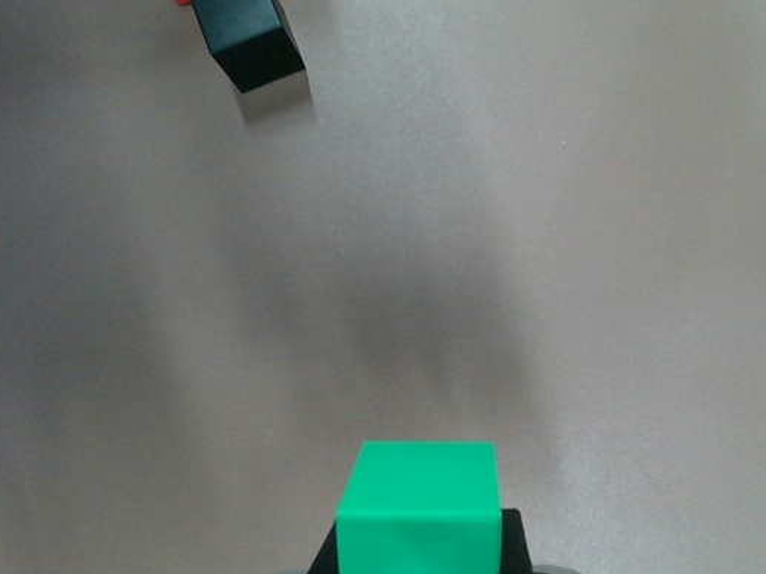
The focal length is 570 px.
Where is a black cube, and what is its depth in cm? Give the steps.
Location: (236, 9)
Opposite edges: (207, 43), (283, 13)
Size in pixels = √((283 − 207)² + (43 − 13)²) = 82 px
True size ≈ 3.6 cm
Depth = focal length × true size ÷ size in pixels = 570 × 3.6 ÷ 82 = 25.0 cm
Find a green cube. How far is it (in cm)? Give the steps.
Location: (421, 503)
Opposite edges: (338, 545), (499, 545)
Size in pixels = 499 − 338 = 161 px
True size ≈ 3.3 cm
Depth = focal length × true size ÷ size in pixels = 570 × 3.3 ÷ 161 = 11.7 cm
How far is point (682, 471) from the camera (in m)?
0.26
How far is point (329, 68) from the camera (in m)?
0.28
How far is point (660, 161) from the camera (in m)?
0.27
